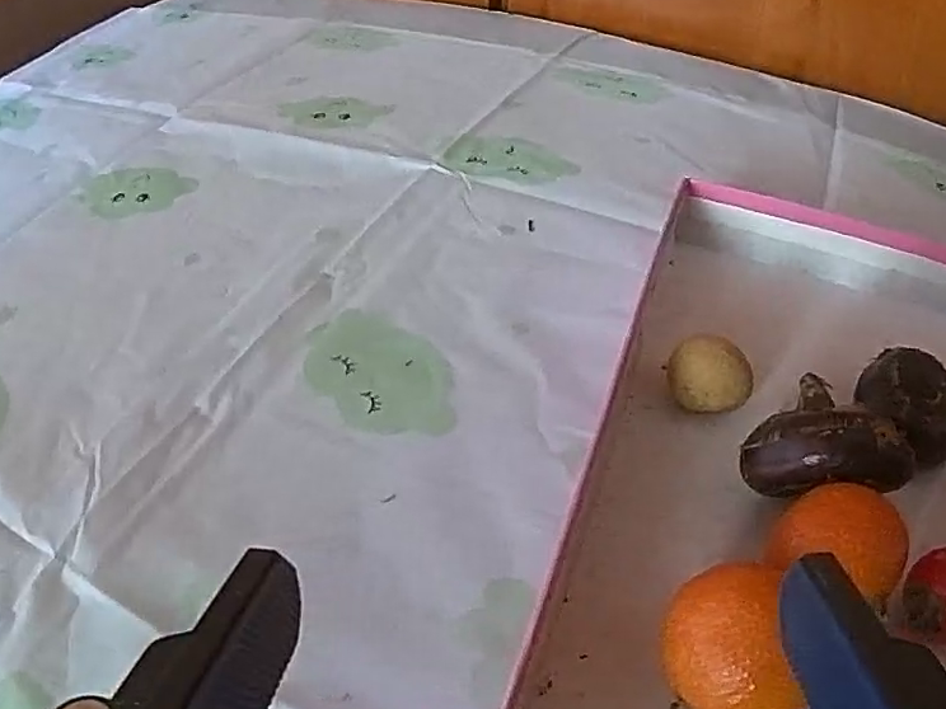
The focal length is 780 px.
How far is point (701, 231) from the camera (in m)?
0.331
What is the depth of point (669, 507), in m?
0.230
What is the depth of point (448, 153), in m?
0.384
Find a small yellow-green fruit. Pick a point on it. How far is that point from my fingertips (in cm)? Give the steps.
Where the fingertips would meet: pixel (536, 549), depth ≈ 13.1 cm
Small yellow-green fruit: pixel (707, 372), depth ≈ 24.6 cm
Ahead = object depth − fingertip depth = 24.6 − 13.1 = 11.5 cm
Right of the fingertips ≈ 5.4 cm
Down from the fingertips ≈ -2.6 cm
Total distance = √(ahead² + right² + down²) = √(11.5² + 5.4² + (-2.6)²) = 13.0 cm
